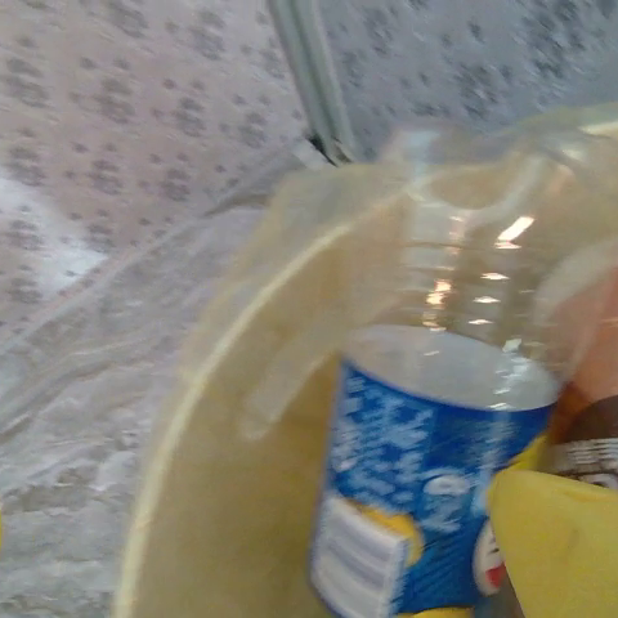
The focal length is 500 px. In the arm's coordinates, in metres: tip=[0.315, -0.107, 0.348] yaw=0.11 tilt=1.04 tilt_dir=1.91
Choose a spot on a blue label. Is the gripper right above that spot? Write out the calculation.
Blue label: pixel (419, 502)
Where the gripper would land: (328, 541)
Offset right in the picture ≈ 0.028 m
Offset up in the picture ≈ 0.006 m
Picture right, in the arm's axes = (cos(yaw), sin(yaw)) = (cos(0.11), sin(0.11)) = (0.994, 0.110)
Picture up, in the arm's axes = (-sin(yaw), cos(yaw)) = (-0.110, 0.994)
Move = offset right × picture right + offset up × picture up = 0.028 × (0.994, 0.110) + 0.006 × (-0.110, 0.994) = (0.027, 0.009) m
Goal = tip + move = (0.315, -0.107) + (0.027, 0.009) = (0.342, -0.098) m
Length of the move = √(0.027² + 0.009²) = 0.028 m
Lined up (within 0.02 m)? 0.028 ≥ 0.02, so no
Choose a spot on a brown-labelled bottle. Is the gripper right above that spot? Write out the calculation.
Brown-labelled bottle: pixel (614, 386)
Where the gripper would land: (328, 541)
Offset right in the picture ≈ 0.080 m
Offset up in the picture ≈ 0.029 m
Picture right, in the arm's axes = (cos(yaw), sin(yaw)) = (cos(0.11), sin(0.11)) = (0.994, 0.110)
Picture up, in the arm's axes = (-sin(yaw), cos(yaw)) = (-0.110, 0.994)
Move = offset right × picture right + offset up × picture up = 0.080 × (0.994, 0.110) + 0.029 × (-0.110, 0.994) = (0.076, 0.038) m
Goal = tip + move = (0.315, -0.107) + (0.076, 0.038) = (0.391, -0.069) m
Length of the move = √(0.076² + 0.038²) = 0.085 m
Lined up (within 0.02 m)? 0.085 ≥ 0.02, so no
